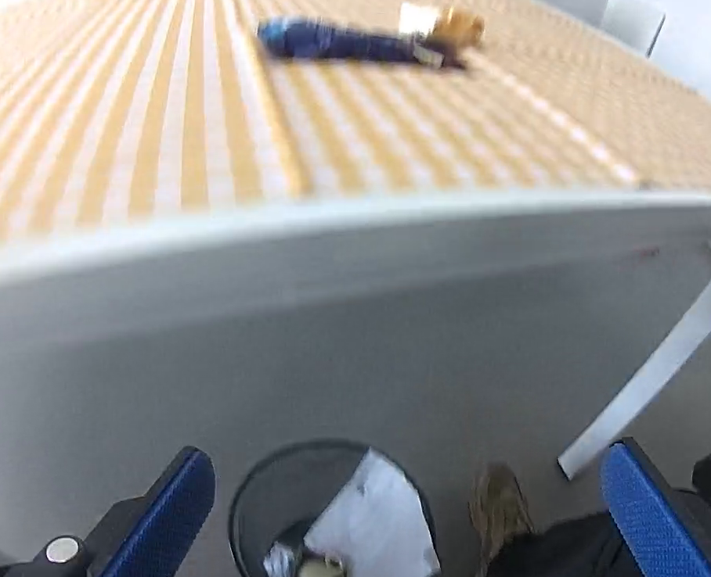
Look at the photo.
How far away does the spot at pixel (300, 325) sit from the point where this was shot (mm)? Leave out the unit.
1128
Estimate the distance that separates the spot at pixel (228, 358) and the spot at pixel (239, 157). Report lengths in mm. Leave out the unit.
893
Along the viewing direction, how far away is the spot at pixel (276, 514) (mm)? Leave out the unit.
669
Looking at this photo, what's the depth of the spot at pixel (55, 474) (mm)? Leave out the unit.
780
